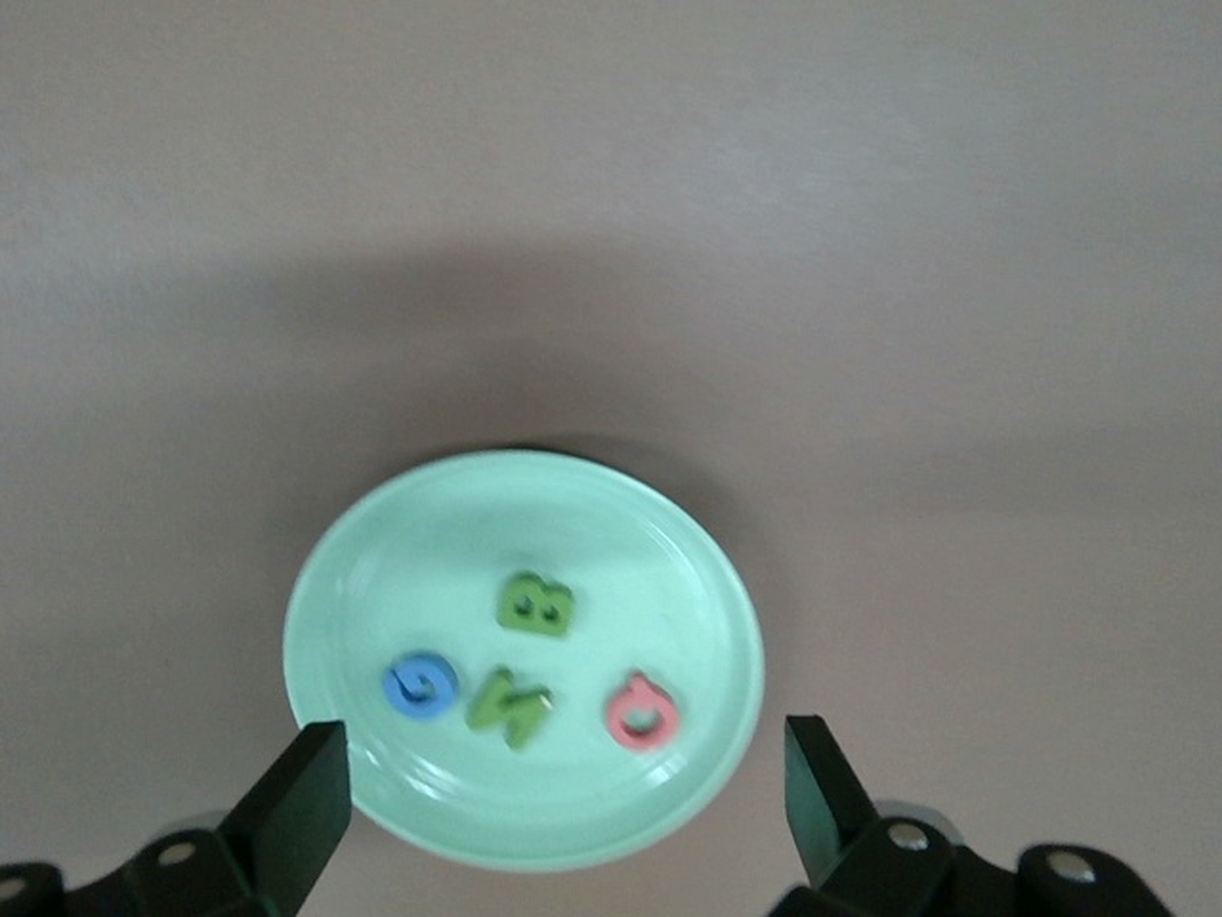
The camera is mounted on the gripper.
1. Width of the mint green plate seen at (405, 577) please.
7.8 inches
2. camera to the mint green plate seen at (405, 577) distance pls
12.5 inches
